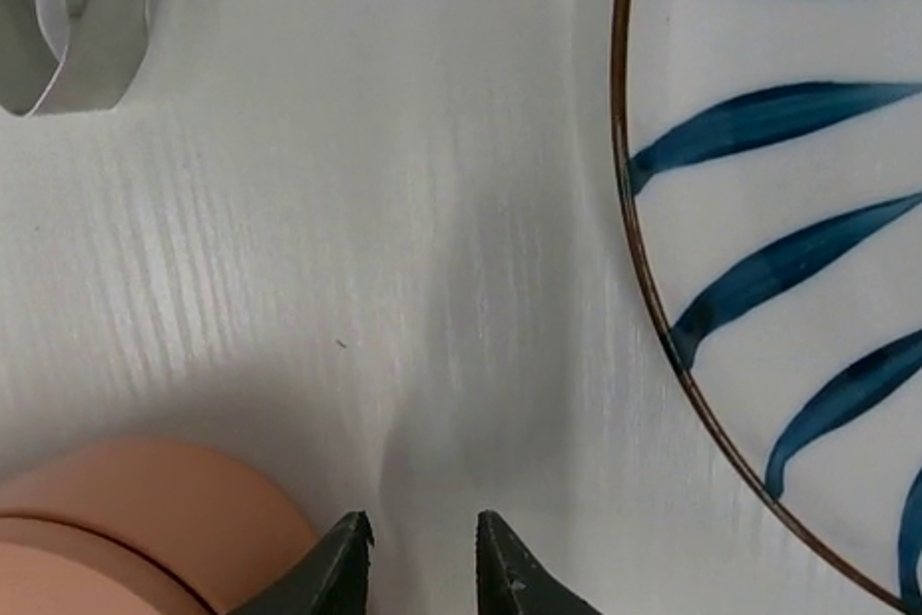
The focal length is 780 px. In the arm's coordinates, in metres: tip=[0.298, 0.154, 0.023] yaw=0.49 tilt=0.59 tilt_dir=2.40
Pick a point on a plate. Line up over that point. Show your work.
Plate: at (845, 108)
Where the gripper would land: (429, 499)
Gap right in the image ~ 0.065 m
Gap up in the image ~ 0.074 m
Image right, in the arm's axes = (cos(yaw), sin(yaw)) = (cos(0.49), sin(0.49)) = (0.882, 0.471)
Image up, in the arm's axes = (-sin(yaw), cos(yaw)) = (-0.471, 0.882)
Move = gap right * image right + gap up * image up = 0.065 * (0.882, 0.471) + 0.074 * (-0.471, 0.882) = (0.022, 0.096) m
New position = tip + move = (0.298, 0.154) + (0.022, 0.096) = (0.320, 0.250) m
Length of the move = sqrt(0.022**2 + 0.096**2) = 0.098 m
Lined up already (within 0.02 m)? 0.098 >= 0.02, so no
